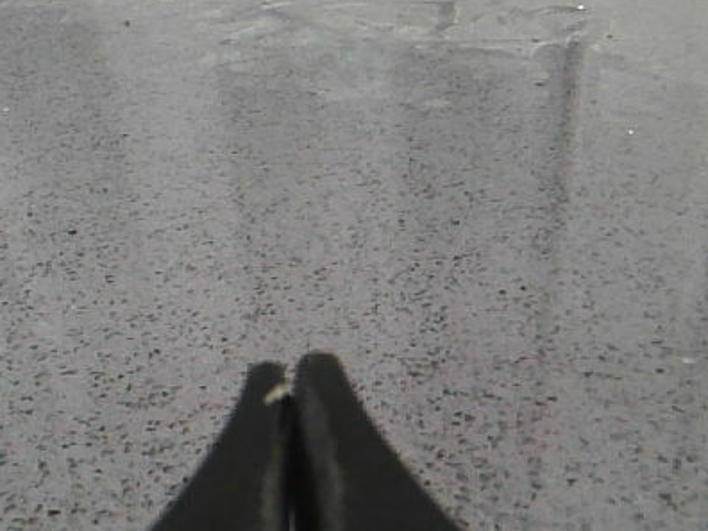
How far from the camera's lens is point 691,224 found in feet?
1.109

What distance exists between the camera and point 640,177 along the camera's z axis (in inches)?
14.70

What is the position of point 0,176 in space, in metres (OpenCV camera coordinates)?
(-0.157, -0.039, 0.382)

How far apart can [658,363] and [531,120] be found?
190mm

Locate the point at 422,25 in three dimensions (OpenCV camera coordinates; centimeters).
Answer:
(4.6, -15.8, 57.3)

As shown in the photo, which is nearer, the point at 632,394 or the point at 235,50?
the point at 632,394

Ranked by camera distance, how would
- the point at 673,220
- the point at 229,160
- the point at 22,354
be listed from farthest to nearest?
the point at 229,160 → the point at 673,220 → the point at 22,354

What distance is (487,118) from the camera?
43.3cm

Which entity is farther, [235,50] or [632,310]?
[235,50]

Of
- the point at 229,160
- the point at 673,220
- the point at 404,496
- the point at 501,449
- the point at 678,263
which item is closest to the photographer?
the point at 404,496

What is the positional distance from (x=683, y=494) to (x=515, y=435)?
41 mm

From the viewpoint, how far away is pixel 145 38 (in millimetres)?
562

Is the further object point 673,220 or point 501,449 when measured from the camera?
point 673,220

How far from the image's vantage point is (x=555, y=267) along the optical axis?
0.312 meters

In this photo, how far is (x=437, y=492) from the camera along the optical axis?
0.733 ft

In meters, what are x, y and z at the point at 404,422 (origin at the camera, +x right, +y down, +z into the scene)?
(0.013, 0.042, 0.244)

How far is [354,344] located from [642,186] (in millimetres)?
159

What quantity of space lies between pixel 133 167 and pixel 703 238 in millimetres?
234

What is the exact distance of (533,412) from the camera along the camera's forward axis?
0.249 meters

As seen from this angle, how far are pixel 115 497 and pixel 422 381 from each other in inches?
3.57

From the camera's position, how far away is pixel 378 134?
41.7 centimetres

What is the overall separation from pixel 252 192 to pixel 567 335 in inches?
5.80

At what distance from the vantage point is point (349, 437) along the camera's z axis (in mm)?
92
